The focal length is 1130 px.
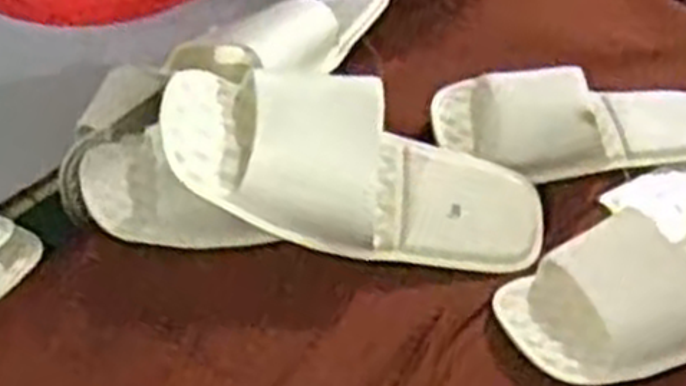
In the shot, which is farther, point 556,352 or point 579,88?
point 579,88

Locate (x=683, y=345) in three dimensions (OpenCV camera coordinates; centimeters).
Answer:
(21.9, 9.8, 71.8)

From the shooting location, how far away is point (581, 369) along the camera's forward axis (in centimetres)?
70.8

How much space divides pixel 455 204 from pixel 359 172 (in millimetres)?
83

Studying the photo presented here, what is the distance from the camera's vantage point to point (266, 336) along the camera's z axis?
70.7 cm

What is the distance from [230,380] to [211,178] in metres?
0.132

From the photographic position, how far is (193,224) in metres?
0.755

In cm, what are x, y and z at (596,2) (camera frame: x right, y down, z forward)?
(21.9, -16.5, 98.5)

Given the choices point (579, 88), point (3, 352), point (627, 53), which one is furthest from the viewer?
point (627, 53)

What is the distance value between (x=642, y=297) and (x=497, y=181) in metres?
0.145

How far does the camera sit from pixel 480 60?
909 millimetres

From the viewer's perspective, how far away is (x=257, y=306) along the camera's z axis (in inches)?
28.69

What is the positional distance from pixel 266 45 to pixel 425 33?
0.155 metres

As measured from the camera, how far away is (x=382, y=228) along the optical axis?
2.439ft

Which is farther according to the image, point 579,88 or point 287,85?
point 579,88

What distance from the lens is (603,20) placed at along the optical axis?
0.970 m

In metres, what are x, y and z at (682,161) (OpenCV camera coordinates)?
(0.255, -0.024, 0.848)

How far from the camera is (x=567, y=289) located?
729 millimetres

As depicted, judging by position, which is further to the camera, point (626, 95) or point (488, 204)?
point (626, 95)

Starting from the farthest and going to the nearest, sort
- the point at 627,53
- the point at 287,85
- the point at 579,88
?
the point at 627,53 > the point at 579,88 > the point at 287,85

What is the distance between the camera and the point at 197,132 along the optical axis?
2.417 feet

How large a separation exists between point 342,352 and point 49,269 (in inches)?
8.01

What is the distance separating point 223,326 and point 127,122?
20.4cm
